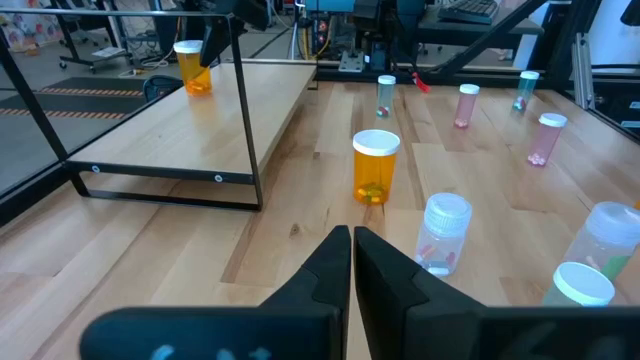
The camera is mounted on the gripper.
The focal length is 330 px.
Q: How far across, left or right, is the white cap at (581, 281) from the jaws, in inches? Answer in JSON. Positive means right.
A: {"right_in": 5.3}
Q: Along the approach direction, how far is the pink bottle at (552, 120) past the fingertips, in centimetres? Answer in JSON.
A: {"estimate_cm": 26.9}
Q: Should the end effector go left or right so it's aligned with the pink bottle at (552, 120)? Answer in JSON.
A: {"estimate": "right"}
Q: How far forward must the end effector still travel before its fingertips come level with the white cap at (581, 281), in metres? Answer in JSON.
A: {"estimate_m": 0.053}
